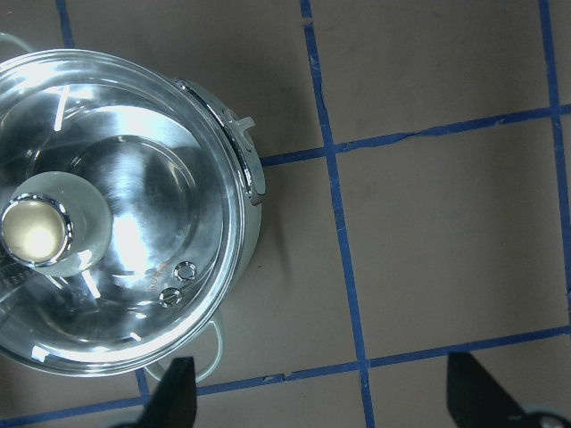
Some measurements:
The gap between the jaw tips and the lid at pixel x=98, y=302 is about 28 cm.
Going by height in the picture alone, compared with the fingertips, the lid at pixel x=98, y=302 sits higher.
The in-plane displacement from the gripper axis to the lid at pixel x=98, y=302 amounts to 18 cm left and 4 cm down.
